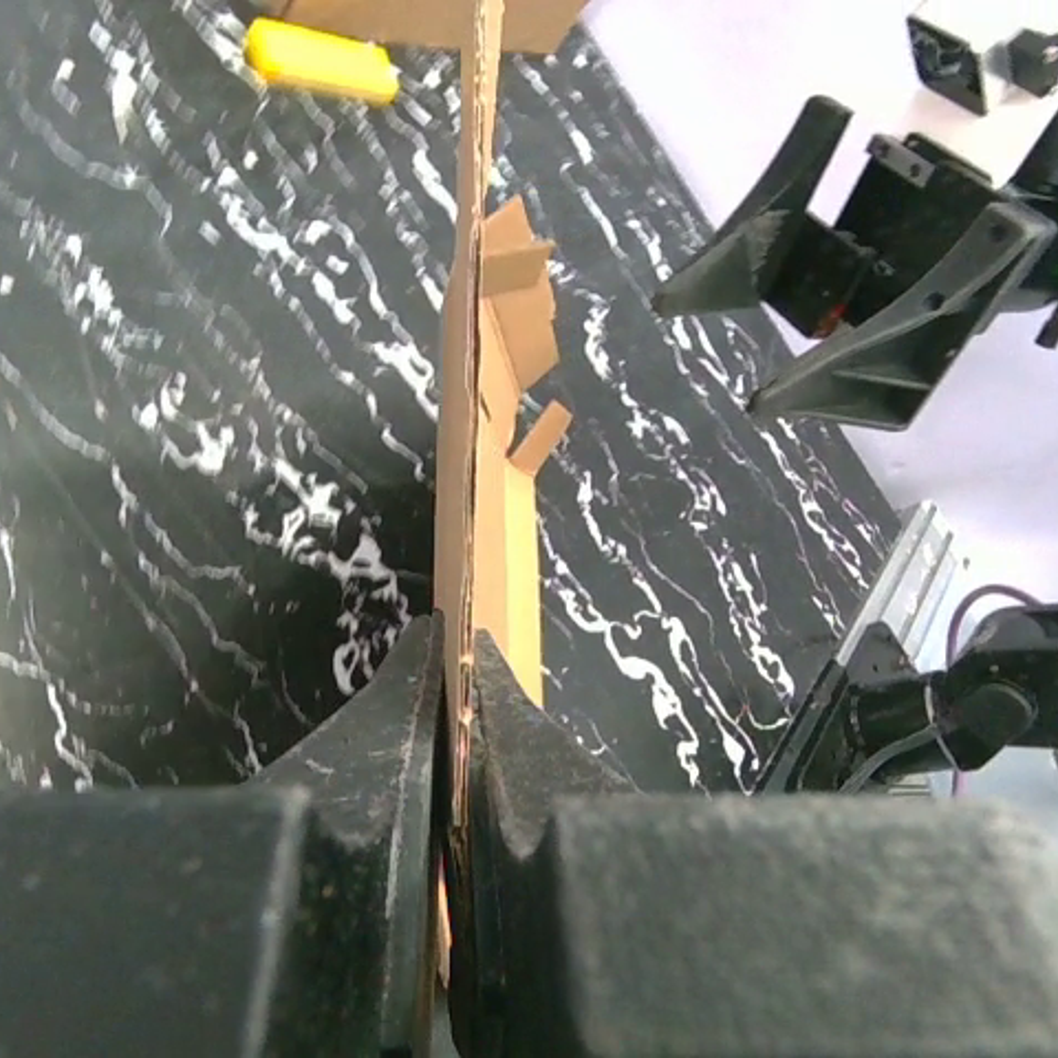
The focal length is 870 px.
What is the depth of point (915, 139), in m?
0.38
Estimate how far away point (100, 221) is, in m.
0.38
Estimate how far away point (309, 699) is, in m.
0.36
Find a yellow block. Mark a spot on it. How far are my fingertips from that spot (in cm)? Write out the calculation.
Where the fingertips would meet: at (451, 645), depth ≈ 14.9 cm
Yellow block: at (294, 56), depth ≈ 46.8 cm
Forward = object depth - fingertip depth = 46.8 - 14.9 = 31.9 cm
Right of the fingertips ≈ -9.0 cm
Down from the fingertips ≈ -28.0 cm
Total distance = sqrt(forward^2 + right^2 + down^2) = sqrt(31.9^2 + (-9.0)^2 + (-28.0)^2) = 43.4 cm
